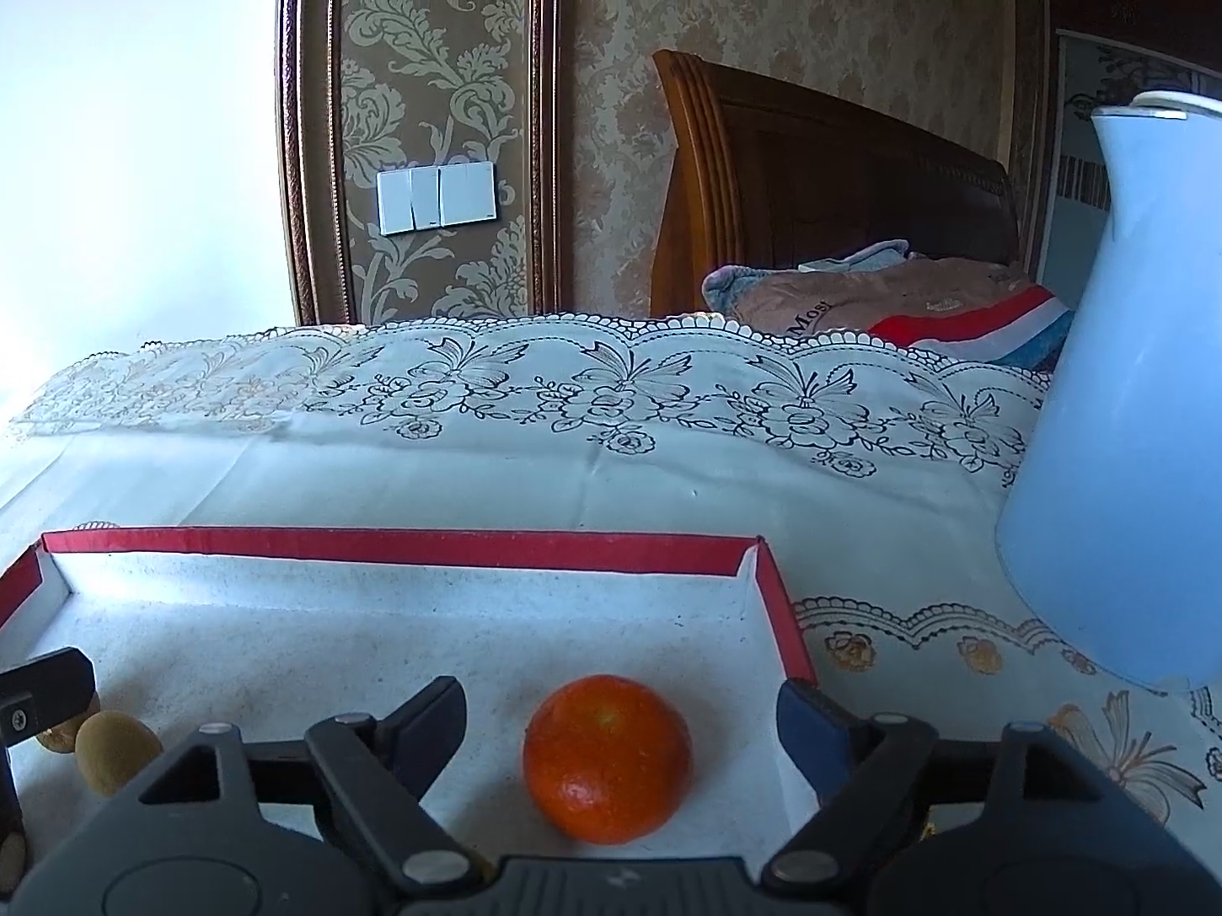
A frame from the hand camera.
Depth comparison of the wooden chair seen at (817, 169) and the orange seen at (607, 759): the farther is the wooden chair.
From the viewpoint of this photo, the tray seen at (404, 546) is 20.7 cm away.
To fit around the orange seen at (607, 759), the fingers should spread 4.2 cm.
